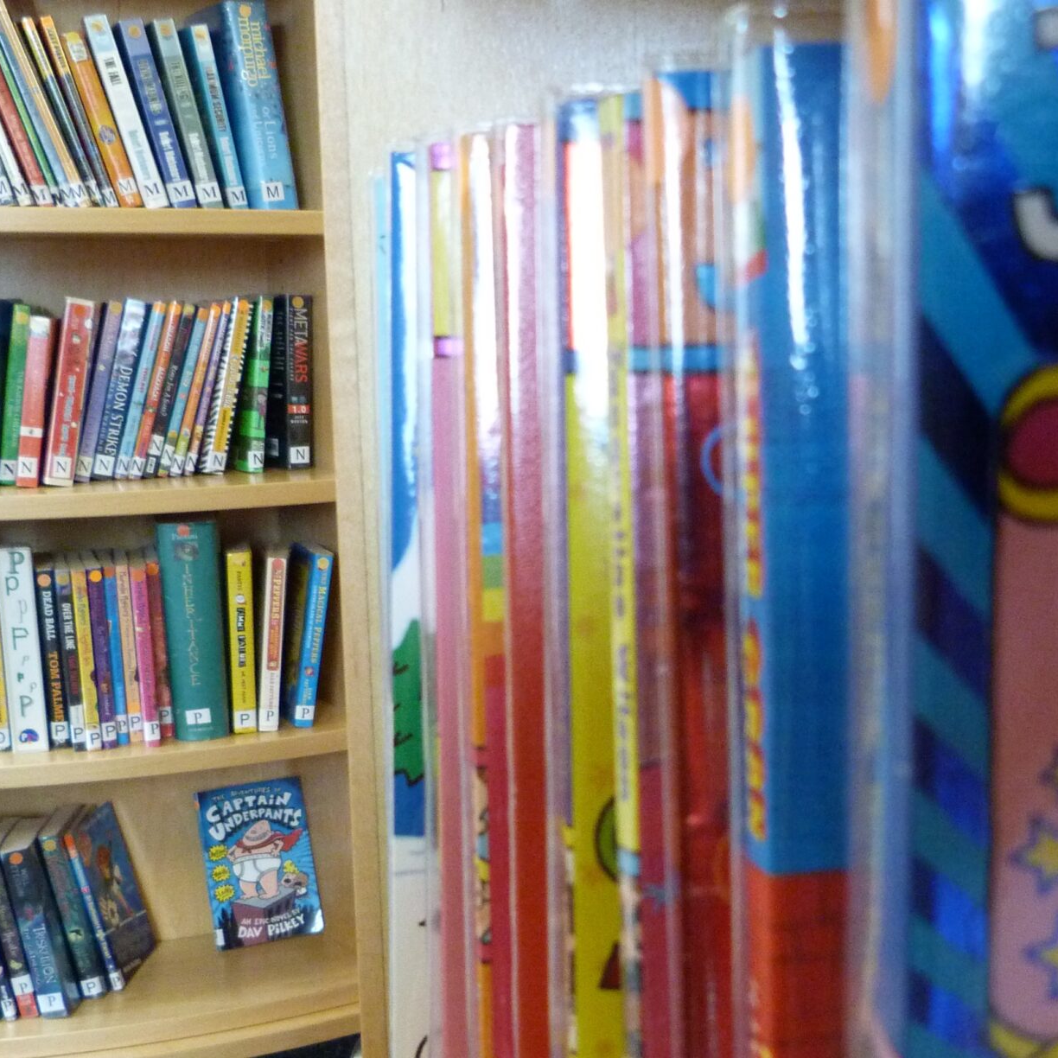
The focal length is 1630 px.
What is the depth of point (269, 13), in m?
1.668
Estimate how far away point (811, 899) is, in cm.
51.4
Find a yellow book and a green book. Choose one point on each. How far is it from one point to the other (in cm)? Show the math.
Yellow book: pixel (85, 660), depth ≈ 164.5 cm
Green book: pixel (194, 629), depth ≈ 166.5 cm
Difference across the image ≈ 10.7 cm
Depth difference = 166.5 - 164.5 = 2.0 cm
Distance = sqrt(difference across the image^2 + depth difference^2) = sqrt(10.7^2 + 2.0^2) = 10.9 cm
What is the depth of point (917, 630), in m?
0.470
